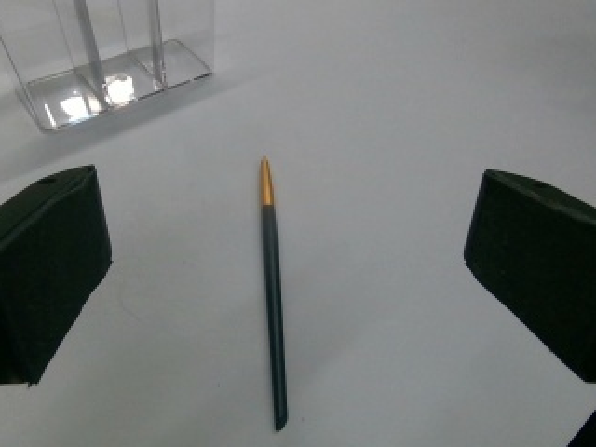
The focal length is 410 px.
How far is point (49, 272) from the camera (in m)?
0.07
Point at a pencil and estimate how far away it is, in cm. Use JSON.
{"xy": [269, 200], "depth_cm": 22.5}
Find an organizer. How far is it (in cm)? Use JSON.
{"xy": [97, 53], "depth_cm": 23.0}
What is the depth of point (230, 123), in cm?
26.8
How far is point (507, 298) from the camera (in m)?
0.08
